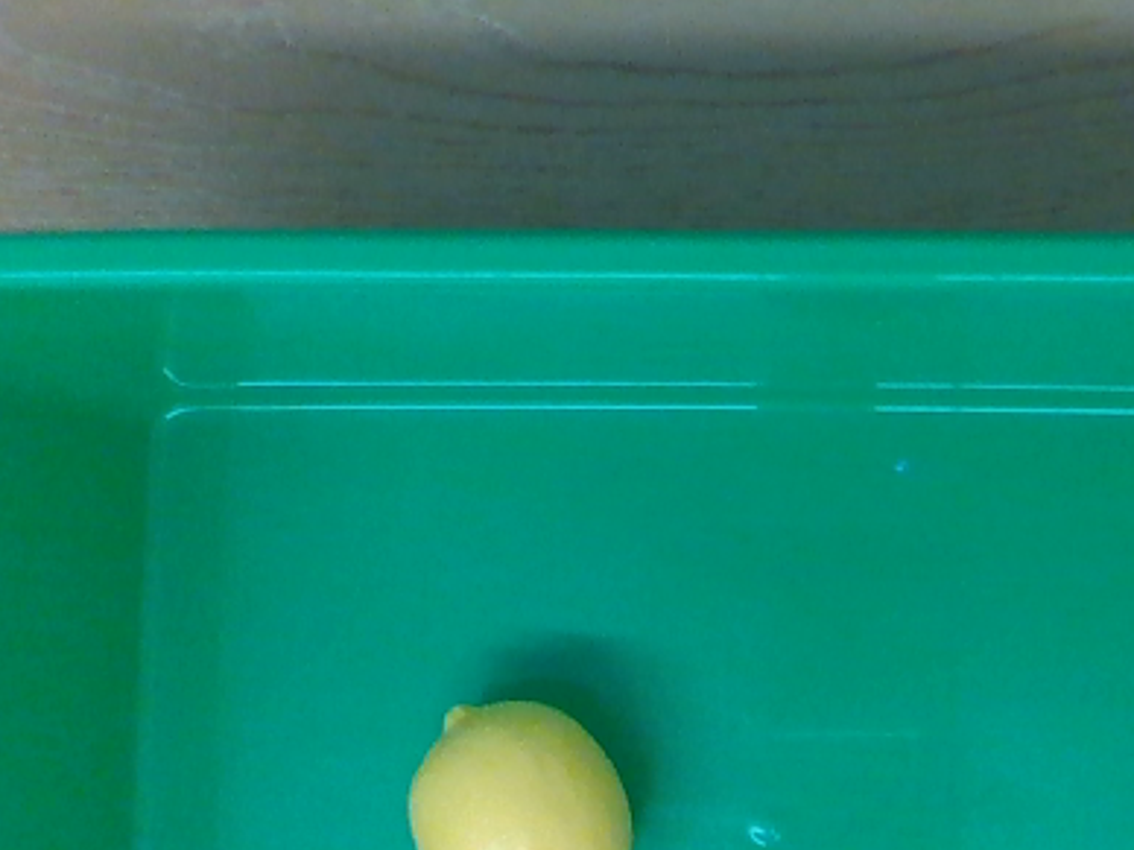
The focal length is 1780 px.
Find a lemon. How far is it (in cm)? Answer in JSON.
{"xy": [521, 825], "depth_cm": 43.7}
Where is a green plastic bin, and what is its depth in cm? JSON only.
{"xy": [1059, 629], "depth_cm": 48.7}
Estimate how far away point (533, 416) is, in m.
0.494
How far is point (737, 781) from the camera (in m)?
0.488
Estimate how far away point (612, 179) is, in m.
0.506
